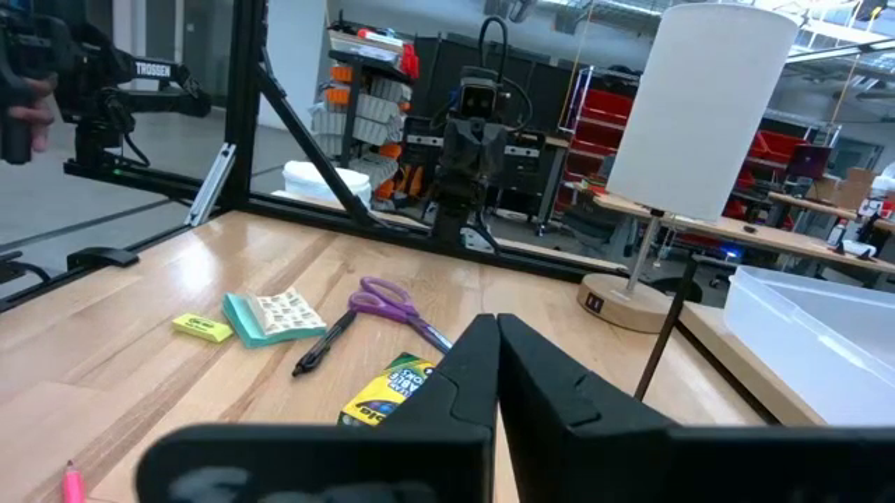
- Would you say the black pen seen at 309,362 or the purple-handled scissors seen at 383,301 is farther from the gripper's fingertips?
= purple-handled scissors
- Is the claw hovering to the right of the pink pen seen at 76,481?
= yes
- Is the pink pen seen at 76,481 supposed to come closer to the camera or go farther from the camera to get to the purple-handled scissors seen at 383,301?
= farther
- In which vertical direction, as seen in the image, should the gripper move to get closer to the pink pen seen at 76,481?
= down
